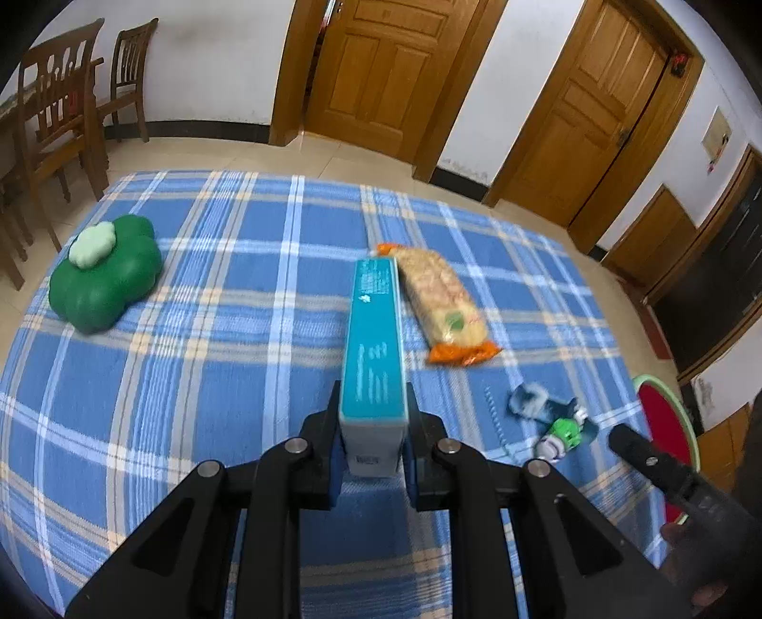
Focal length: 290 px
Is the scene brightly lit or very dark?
Brightly lit
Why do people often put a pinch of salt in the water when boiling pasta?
They add salt to give the pasta more flavour.
Estimate the distance from the camera to the blue plaid table located at (215,343).
0.14 meters
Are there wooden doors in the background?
Yes, there are.
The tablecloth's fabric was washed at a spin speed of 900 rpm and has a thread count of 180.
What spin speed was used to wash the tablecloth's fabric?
The tablecloth was washed at a spin speed of 900 rpm.
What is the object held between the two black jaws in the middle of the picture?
It is a long, narrow box with a teal face and pale sides.
How wide is the long teal box located at (373,343), so I know how far to open the claw?
0.02 meters
